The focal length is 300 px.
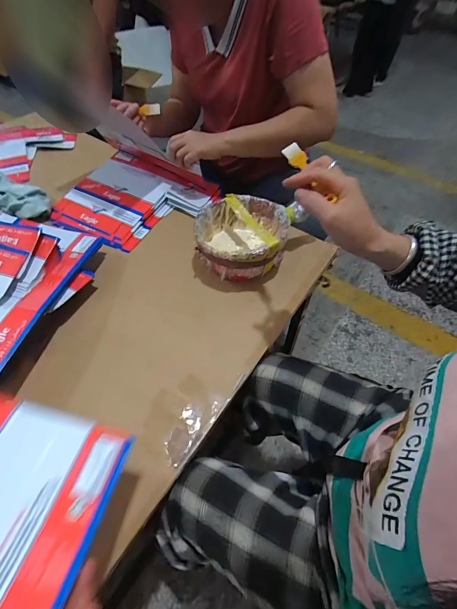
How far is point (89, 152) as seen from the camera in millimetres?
953

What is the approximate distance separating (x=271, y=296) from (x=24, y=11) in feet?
4.66

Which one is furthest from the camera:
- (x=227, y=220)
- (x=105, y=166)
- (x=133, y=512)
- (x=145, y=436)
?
(x=105, y=166)

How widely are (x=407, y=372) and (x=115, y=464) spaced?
1357mm

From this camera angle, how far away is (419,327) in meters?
1.50

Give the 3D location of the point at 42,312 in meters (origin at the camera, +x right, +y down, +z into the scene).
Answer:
(-0.321, 0.013, 0.511)

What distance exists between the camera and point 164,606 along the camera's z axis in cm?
85.7

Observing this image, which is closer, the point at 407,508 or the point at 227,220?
the point at 407,508

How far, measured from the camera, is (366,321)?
149.2cm

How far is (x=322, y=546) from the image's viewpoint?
0.37 m

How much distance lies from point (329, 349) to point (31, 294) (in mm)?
1205

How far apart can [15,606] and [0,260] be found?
1.636ft

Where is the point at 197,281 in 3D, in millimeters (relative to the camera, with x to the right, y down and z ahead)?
(-69, -52, 659)

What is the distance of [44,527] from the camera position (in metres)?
0.29

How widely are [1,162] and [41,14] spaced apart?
56.9 centimetres

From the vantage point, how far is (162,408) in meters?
0.48

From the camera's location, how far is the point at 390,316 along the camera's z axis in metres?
1.53

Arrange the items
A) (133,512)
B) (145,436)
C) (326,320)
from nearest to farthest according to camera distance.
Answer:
(133,512) < (145,436) < (326,320)

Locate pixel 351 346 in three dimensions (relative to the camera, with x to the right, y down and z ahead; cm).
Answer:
(57.8, 19.6, 139.0)

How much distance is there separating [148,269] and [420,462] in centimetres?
57.9

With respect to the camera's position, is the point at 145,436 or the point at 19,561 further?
the point at 145,436

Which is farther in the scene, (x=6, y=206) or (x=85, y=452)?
(x=6, y=206)

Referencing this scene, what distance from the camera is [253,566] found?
37.2 cm
